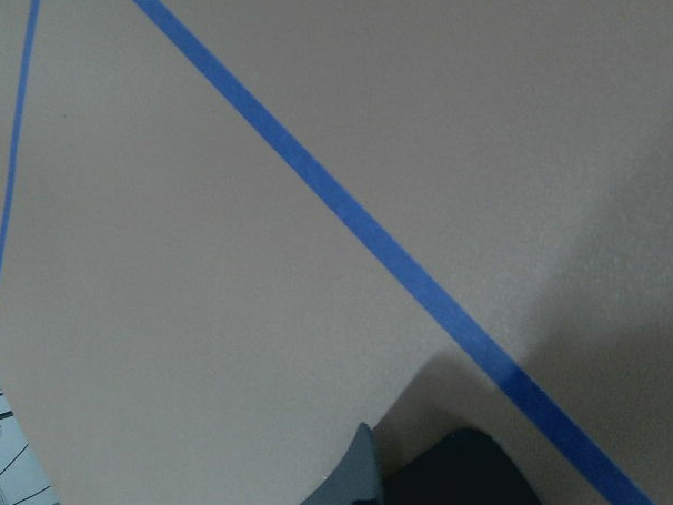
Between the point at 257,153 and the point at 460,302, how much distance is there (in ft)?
0.333

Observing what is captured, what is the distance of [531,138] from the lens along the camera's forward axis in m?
0.142

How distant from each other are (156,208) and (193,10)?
0.096m

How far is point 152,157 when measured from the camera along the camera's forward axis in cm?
25.4

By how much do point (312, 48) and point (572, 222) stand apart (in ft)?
0.347

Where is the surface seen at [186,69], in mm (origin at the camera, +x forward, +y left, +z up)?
(226, 67, 81)

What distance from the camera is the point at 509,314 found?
15.5cm

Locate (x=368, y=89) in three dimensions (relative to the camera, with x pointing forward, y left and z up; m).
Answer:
(0.171, -0.011, 0.054)

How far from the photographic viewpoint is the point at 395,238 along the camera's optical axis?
17.5 centimetres

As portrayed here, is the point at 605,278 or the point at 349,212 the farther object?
the point at 349,212

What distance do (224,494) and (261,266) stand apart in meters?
0.131

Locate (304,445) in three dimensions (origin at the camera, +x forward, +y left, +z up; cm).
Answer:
(22.1, 1.4, -8.3)

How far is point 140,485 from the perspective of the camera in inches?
12.79

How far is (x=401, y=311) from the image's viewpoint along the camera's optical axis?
0.178 meters

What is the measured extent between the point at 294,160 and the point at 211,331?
0.101 meters

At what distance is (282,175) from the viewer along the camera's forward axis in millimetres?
202

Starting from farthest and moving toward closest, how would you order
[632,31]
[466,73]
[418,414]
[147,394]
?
[147,394] → [418,414] → [466,73] → [632,31]

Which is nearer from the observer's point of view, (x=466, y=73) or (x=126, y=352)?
(x=466, y=73)

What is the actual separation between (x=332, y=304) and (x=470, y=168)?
0.246ft

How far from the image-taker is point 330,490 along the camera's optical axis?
0.628 feet

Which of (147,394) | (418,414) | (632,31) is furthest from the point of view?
(147,394)

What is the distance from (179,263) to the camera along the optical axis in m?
0.255

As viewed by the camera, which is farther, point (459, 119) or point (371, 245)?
point (371, 245)
